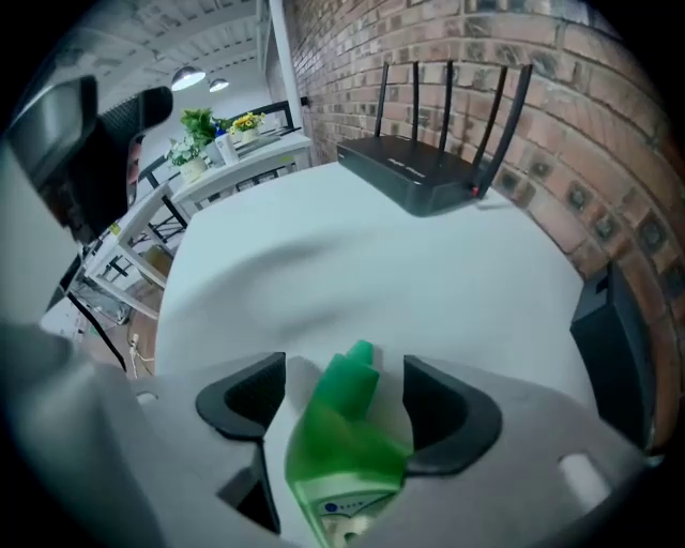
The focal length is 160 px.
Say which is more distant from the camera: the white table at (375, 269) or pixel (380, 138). Pixel (380, 138)
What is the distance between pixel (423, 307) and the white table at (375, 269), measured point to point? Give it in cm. About 5.9 cm
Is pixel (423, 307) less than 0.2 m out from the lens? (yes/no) Yes
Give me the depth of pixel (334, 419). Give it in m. About 0.073 m
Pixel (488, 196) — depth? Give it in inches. About 9.1 in
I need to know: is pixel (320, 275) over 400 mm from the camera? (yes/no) No
